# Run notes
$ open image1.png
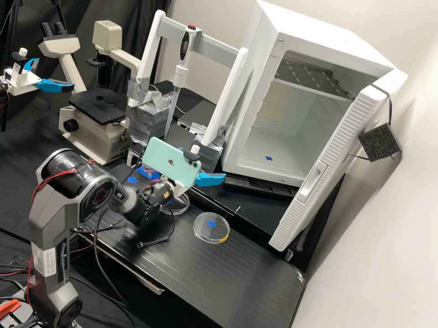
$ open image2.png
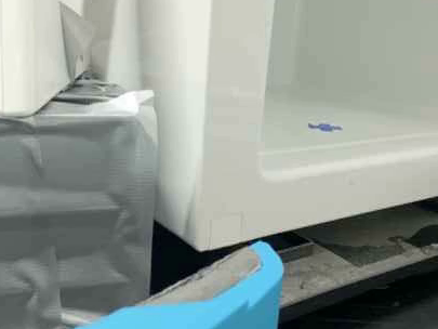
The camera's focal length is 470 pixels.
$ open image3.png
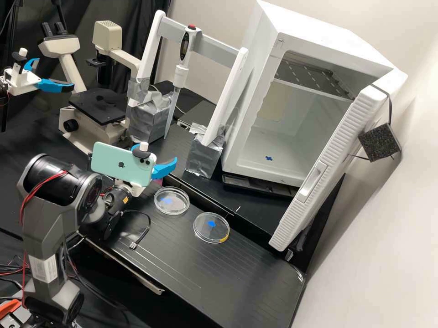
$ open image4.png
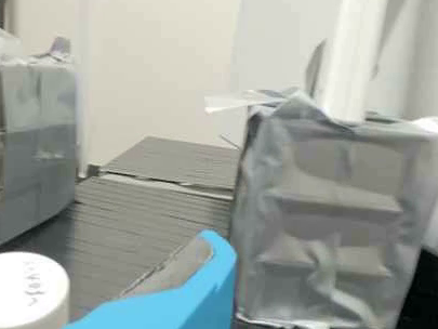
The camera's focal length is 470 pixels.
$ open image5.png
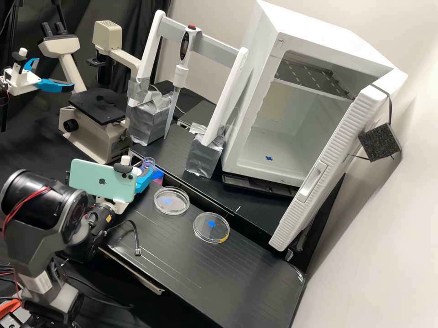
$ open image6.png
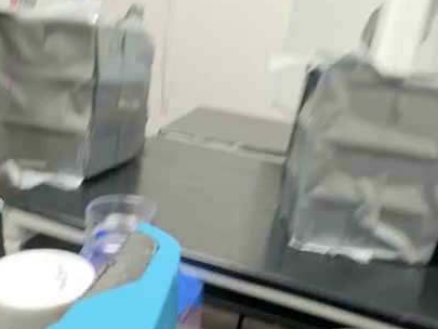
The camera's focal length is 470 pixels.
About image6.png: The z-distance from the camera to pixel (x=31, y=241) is 29.4 cm.
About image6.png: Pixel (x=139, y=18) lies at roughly 44.8 cm from the camera.
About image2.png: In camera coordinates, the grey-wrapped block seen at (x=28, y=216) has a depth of 18.8 cm.
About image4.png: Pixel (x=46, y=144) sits 32.0 cm from the camera.
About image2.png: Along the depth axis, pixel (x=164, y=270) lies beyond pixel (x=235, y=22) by 5.0 cm.
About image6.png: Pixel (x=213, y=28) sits 110.5 cm from the camera.
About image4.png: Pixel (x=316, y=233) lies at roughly 24.3 cm from the camera.
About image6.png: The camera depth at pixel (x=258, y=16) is 107.4 cm.
